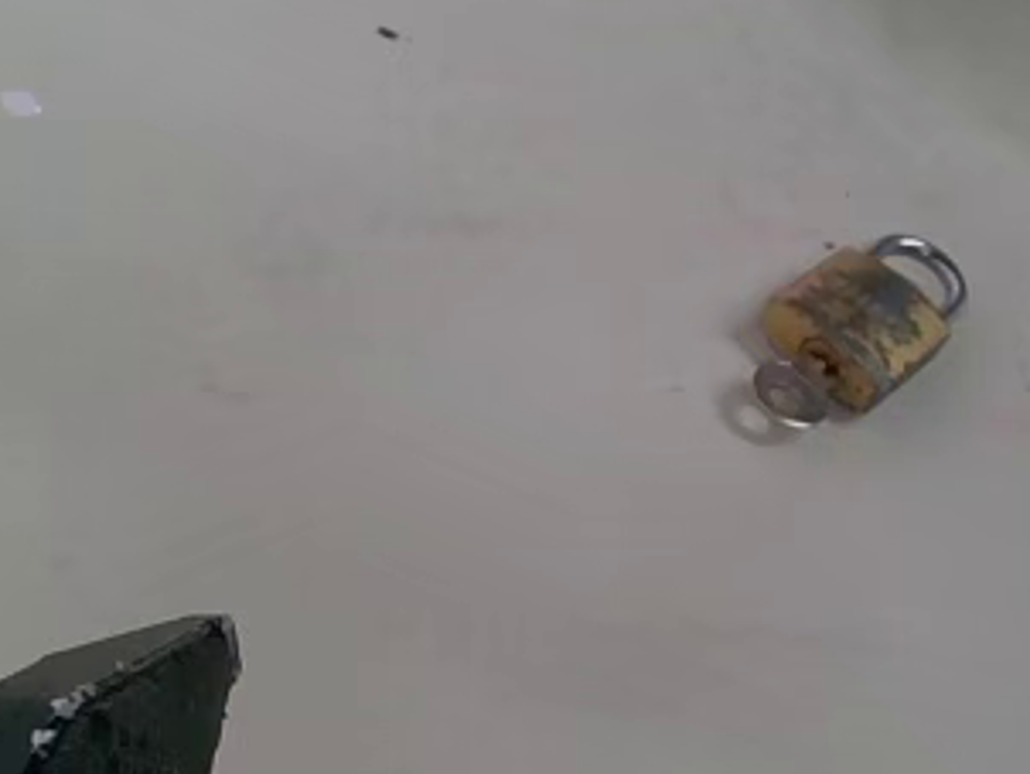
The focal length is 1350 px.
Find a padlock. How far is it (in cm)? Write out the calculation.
Pixel: (854, 325)
Endpoints: (809, 269), (897, 387)
Span in pixels = √((897 − 809)² + (387 − 269)²) = 147 px
Actual span ≈ 2.4 cm
Distance from the camera = focal length × actual span / span in pixels = 1350 × 2.4 / 147 = 22.0 cm
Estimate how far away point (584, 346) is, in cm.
20.2
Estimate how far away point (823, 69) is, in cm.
26.1
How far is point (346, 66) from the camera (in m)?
0.224
